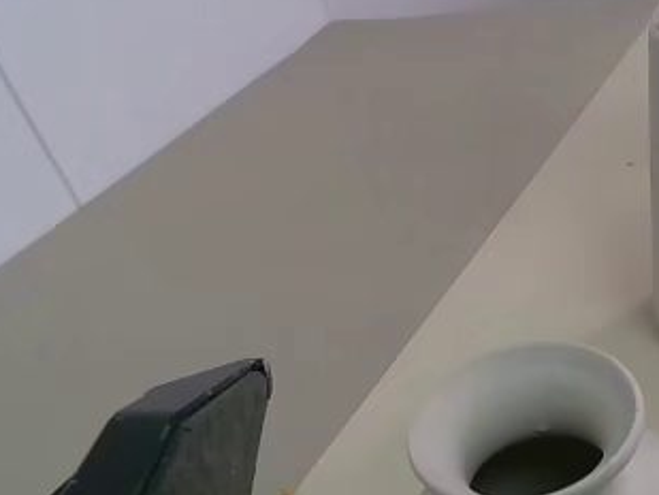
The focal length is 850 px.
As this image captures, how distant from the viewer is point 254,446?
10.0cm

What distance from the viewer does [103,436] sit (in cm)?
7.7

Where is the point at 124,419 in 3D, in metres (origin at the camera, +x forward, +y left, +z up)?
(0.080, 0.019, -0.016)

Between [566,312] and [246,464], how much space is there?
327mm

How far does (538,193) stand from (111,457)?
0.463 metres

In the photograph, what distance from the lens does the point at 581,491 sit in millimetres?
141

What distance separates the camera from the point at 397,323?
443mm

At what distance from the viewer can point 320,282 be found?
0.508 metres

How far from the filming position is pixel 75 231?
0.720 m

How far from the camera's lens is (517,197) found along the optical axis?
1.688 feet

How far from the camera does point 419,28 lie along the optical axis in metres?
0.898

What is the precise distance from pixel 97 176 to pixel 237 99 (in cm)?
18.0

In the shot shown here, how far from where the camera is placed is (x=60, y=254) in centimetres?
68.6

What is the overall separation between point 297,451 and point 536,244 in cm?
17.8

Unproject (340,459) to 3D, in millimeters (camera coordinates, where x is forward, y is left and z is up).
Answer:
(367, -5, -94)

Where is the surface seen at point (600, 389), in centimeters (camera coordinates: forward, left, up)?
(16.2, -5.4, -2.8)
